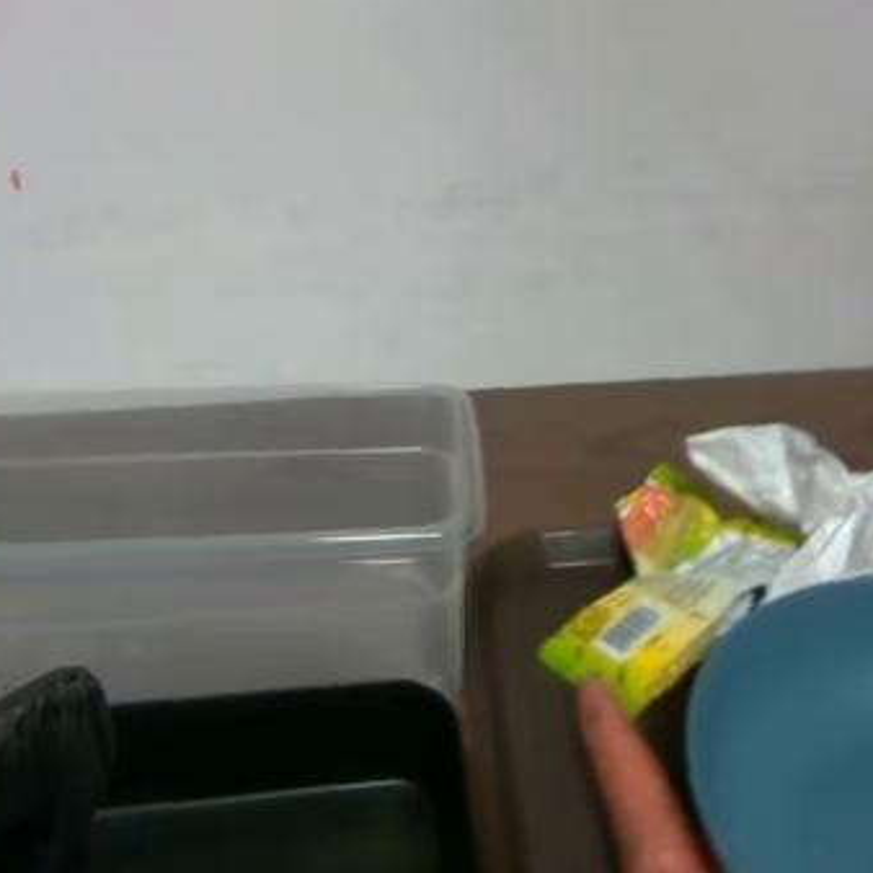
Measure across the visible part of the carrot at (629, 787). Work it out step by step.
True size ≈ 2.2 cm
Edges: (606, 800), (663, 770)
Size in pixels = sqrt((663 - 606)^2 + (800 - 770)^2) = 64 px
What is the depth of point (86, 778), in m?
0.091
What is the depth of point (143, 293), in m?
0.575
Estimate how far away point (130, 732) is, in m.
0.291
